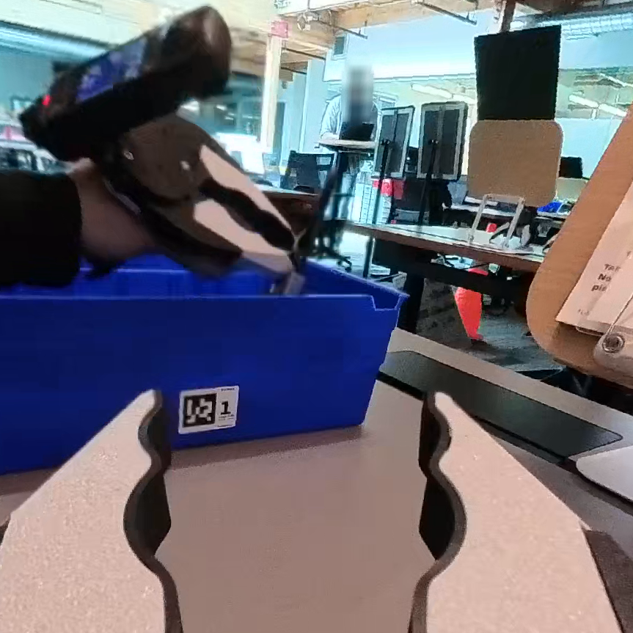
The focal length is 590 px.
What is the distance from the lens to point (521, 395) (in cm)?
57.1

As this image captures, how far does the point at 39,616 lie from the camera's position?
68 mm

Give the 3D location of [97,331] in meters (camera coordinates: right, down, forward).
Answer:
(-0.117, 0.010, 0.315)

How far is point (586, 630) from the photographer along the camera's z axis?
68mm

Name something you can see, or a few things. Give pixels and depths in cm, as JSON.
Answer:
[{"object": "blue bin", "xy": [163, 351], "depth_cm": 34.1}, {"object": "tilted wooden stand", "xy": [574, 275], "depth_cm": 39.1}, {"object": "small black-and-white marker tag", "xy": [210, 409], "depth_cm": 37.3}]

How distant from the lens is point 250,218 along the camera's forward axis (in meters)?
0.456

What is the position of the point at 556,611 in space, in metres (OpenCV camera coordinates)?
(0.031, 0.038, 0.071)

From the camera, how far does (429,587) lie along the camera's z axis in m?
0.074

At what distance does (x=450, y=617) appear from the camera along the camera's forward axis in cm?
7.0

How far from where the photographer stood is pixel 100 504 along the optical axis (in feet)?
0.291

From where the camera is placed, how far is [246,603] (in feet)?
0.777
